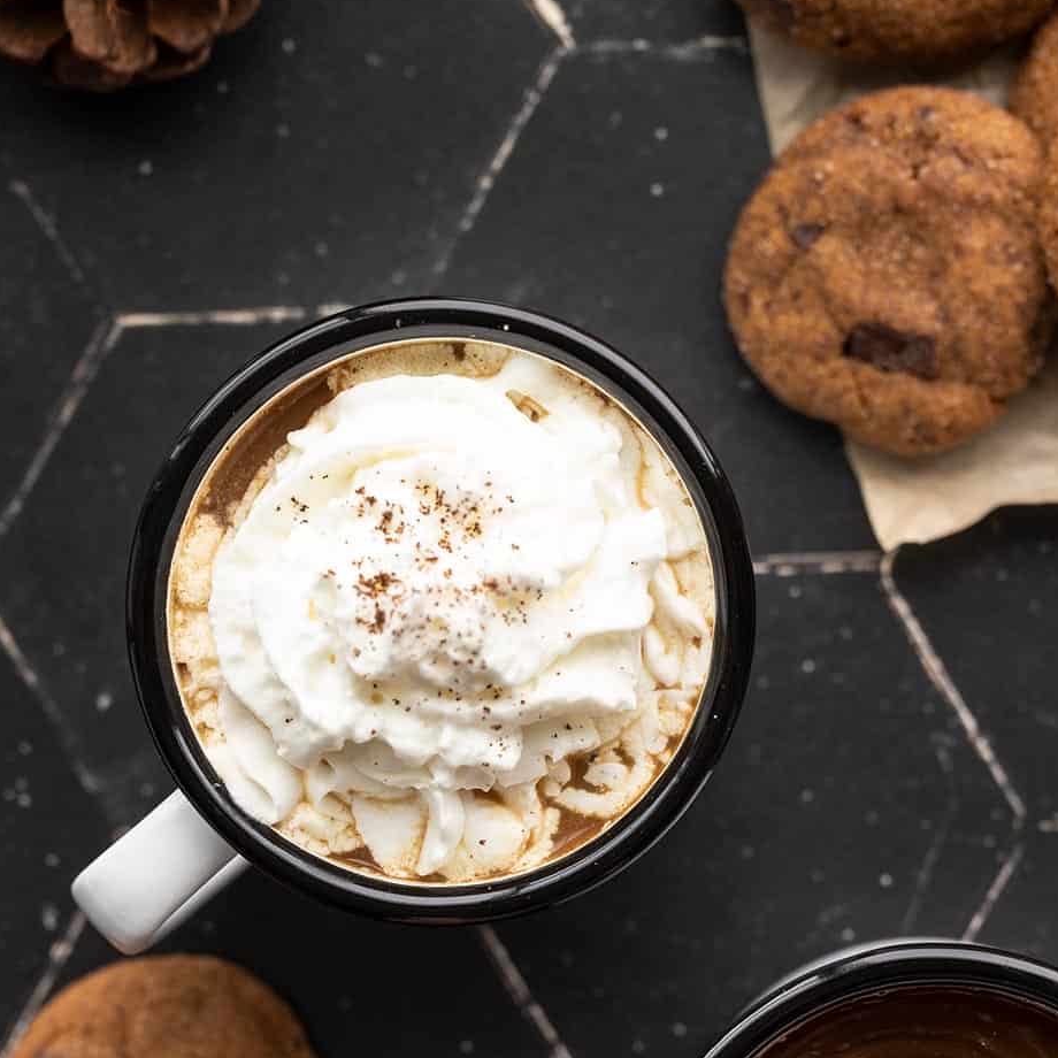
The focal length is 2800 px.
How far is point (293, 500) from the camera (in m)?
0.388
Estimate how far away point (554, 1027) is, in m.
0.450
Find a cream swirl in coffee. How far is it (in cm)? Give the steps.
Pixel: (447, 618)
Endpoints: (223, 776), (668, 464)
Size in the image = sqrt((668 - 223)^2 + (776 - 464)^2) = 543 px
Real size ≈ 7.6 cm
Distance from the camera = focal length * real size / size in the image = 2800 * 7.6 / 543 = 39.2 cm
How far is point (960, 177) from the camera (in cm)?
43.0
